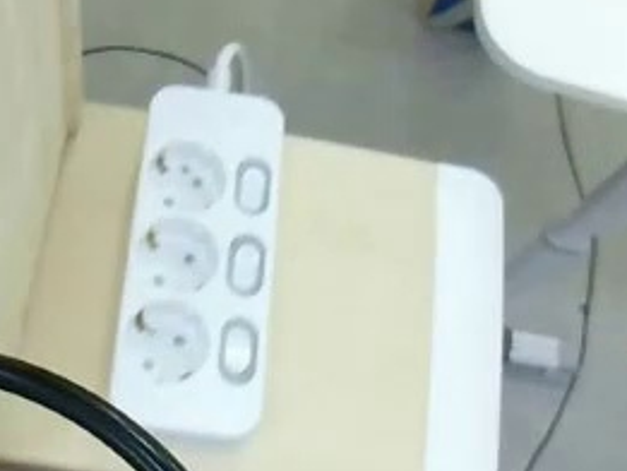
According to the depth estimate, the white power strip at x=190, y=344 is 391 millimetres from the camera.
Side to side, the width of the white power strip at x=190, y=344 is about 69 millimetres.
